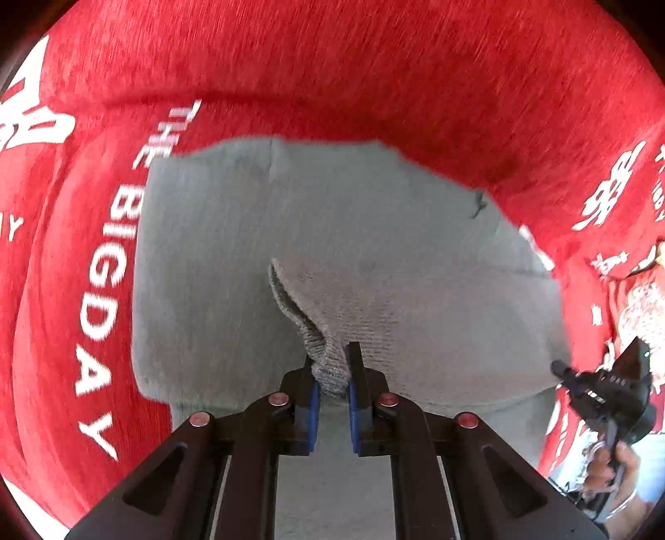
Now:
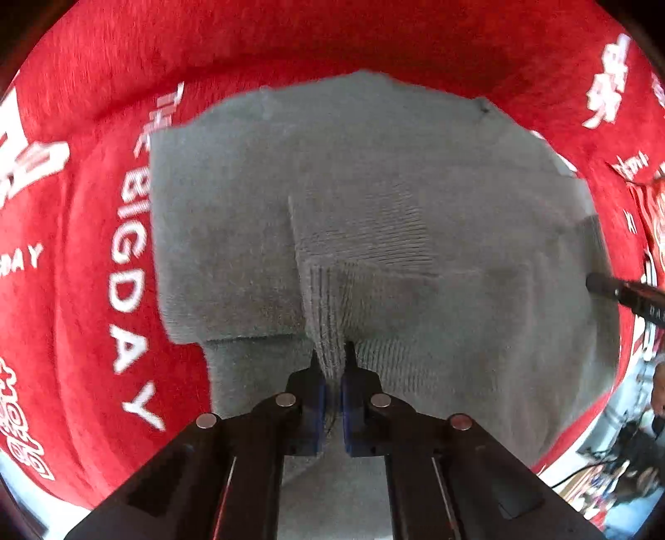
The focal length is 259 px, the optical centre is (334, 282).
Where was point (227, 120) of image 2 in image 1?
[233, 166]
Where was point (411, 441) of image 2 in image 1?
on the gripper
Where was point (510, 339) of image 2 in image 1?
hidden
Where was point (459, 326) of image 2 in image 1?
hidden
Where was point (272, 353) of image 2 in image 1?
hidden
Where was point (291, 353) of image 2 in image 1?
hidden
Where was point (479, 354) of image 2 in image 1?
hidden
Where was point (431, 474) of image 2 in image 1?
on the gripper
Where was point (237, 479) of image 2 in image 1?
on the gripper
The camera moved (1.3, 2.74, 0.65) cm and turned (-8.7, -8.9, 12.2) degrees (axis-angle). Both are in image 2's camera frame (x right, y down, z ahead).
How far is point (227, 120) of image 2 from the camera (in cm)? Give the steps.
Same point in image 1: (233, 166)
Lens distortion: too large to triangulate
Depth ≈ 15.0 cm
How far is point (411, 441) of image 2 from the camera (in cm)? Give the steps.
Same point in image 1: it moves with the camera, so can't triangulate
Depth ≈ 6.0 cm
